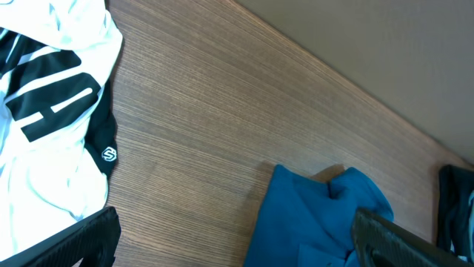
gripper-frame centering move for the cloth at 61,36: left 19 cm and up 5 cm
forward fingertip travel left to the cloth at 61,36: 21 cm
